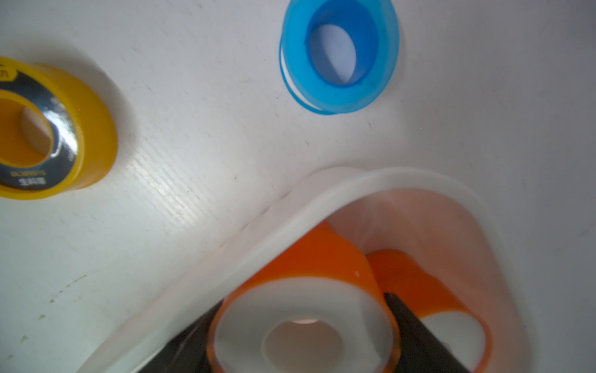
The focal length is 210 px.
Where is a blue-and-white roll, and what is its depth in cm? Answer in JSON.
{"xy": [385, 58], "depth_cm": 9.7}
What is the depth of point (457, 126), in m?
0.137
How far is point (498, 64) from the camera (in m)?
0.131
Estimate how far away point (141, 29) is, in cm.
9.8
